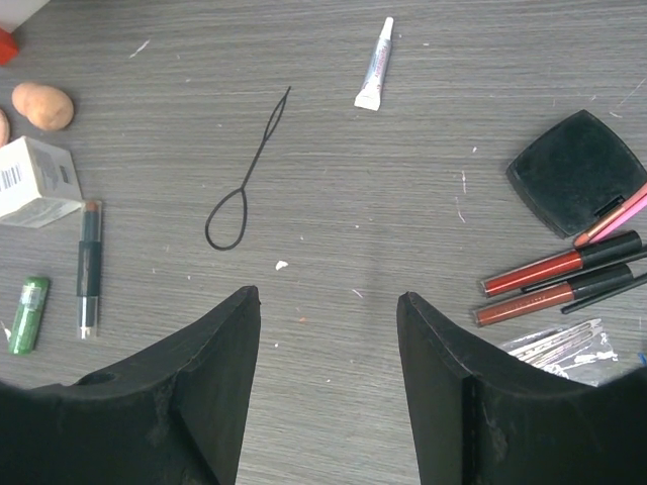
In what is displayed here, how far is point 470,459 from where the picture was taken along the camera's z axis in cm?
6.9

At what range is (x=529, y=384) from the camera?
6.8 cm

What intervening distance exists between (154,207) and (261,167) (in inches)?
4.10

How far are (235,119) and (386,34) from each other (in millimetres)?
140

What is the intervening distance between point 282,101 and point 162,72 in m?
0.120

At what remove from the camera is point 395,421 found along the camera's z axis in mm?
317

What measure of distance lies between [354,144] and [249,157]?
3.49 inches

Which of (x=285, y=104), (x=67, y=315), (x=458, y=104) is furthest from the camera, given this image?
(x=67, y=315)

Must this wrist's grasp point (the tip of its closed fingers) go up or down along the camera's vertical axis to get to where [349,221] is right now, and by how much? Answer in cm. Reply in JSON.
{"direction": "up", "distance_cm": 3.6}

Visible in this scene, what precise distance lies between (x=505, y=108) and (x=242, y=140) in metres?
0.208

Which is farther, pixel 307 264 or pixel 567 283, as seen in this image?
pixel 307 264

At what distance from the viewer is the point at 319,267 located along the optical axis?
34.1 centimetres

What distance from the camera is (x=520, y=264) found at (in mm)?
304

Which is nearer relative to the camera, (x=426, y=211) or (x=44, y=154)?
(x=426, y=211)

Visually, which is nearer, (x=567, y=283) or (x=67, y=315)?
(x=567, y=283)

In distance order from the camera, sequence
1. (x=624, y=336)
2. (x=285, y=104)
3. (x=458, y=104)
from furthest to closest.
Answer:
(x=285, y=104)
(x=458, y=104)
(x=624, y=336)

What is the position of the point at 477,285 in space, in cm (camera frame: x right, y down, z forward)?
(11.1, 3.1, 31.0)

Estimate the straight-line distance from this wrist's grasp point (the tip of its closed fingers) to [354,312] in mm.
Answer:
187

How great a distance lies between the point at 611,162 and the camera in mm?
275

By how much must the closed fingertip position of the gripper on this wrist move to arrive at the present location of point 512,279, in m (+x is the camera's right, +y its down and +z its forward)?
(0.128, 0.005, 0.146)

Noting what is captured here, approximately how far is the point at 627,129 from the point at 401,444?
10.70 inches

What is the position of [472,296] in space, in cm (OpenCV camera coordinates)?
(10.7, 3.9, 31.0)

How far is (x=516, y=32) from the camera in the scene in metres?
0.317

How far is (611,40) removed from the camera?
0.982 feet

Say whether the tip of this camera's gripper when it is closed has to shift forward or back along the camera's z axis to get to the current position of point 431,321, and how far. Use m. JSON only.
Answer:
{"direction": "back", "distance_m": 0.041}

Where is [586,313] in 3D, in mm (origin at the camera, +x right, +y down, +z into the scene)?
(179, 48, 289)

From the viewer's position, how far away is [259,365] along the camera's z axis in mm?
348
